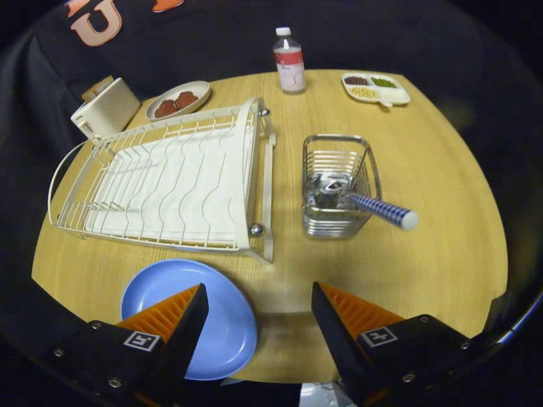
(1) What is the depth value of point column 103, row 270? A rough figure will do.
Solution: 27 centimetres
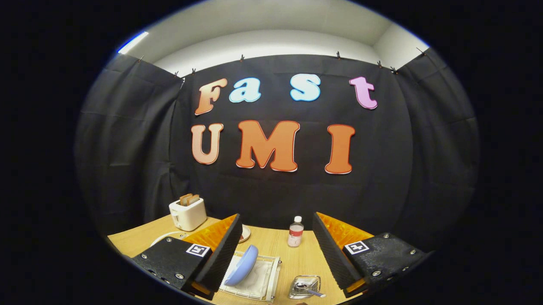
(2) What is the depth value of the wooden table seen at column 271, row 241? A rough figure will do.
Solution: 51 centimetres
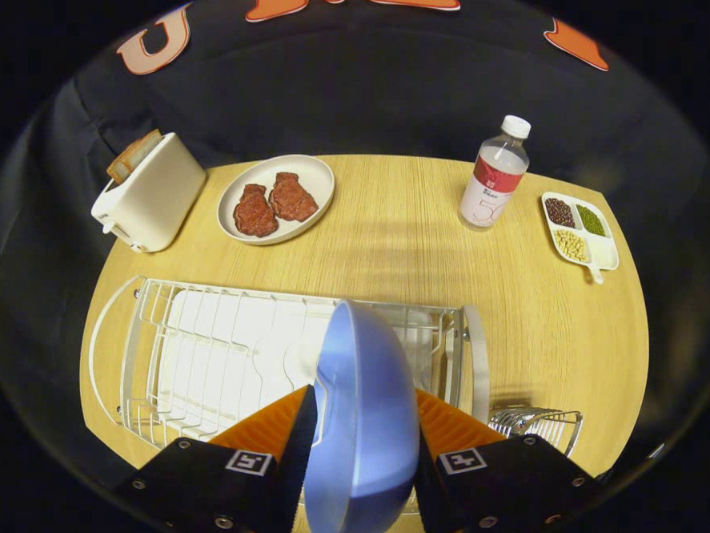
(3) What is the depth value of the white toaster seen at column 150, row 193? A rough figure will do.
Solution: 30 centimetres
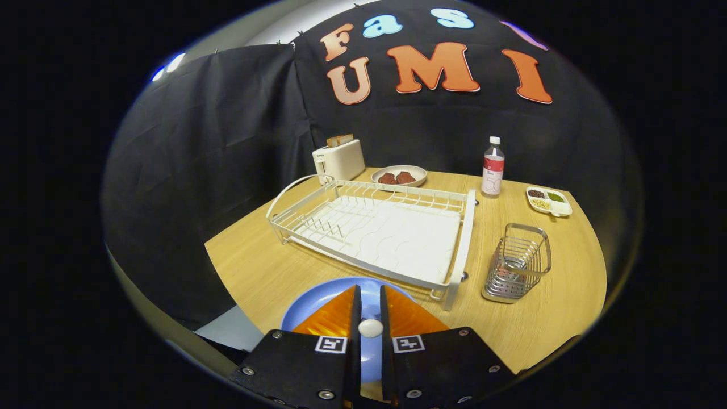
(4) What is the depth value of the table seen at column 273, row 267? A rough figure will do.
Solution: 33 centimetres
